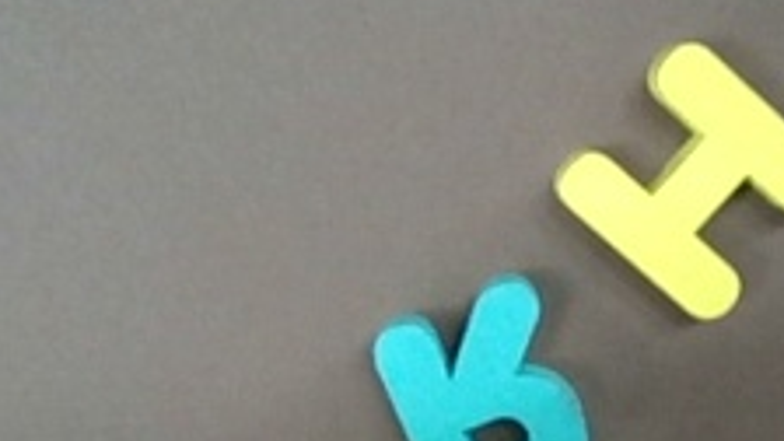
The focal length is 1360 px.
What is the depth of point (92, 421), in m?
0.21
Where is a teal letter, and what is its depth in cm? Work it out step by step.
Pixel: (467, 397)
Edge pixels: (408, 438), (560, 375)
Size in the image = sqrt((560 - 408)^2 + (438 - 375)^2) = 165 px
Real size: about 2.4 cm
Depth = focal length * real size / size in the image = 1360 * 2.4 / 165 = 19.8 cm
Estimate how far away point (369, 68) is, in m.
0.20
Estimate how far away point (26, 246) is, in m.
0.20
